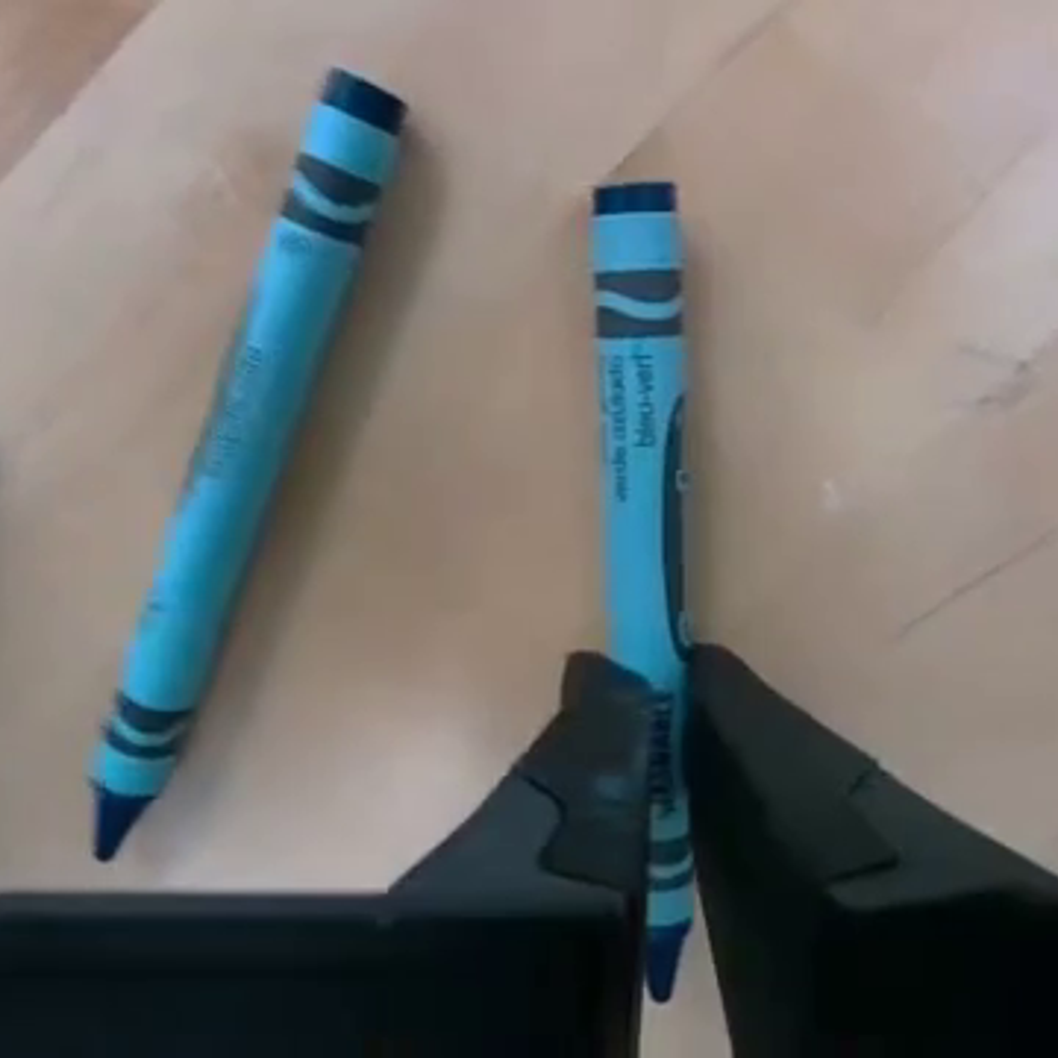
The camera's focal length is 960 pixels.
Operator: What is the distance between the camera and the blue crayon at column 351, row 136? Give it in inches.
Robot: 3.1 inches.
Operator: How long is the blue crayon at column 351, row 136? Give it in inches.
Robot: 3.2 inches.
